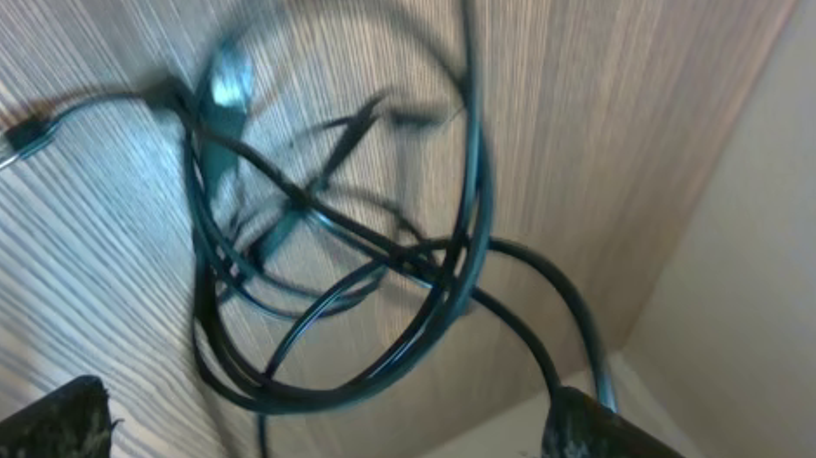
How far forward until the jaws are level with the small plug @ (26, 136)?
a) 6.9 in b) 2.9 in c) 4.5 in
a) 6.9 in

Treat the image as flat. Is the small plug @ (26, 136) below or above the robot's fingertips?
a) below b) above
b) above

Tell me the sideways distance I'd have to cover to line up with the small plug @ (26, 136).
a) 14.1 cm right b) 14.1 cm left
b) 14.1 cm left

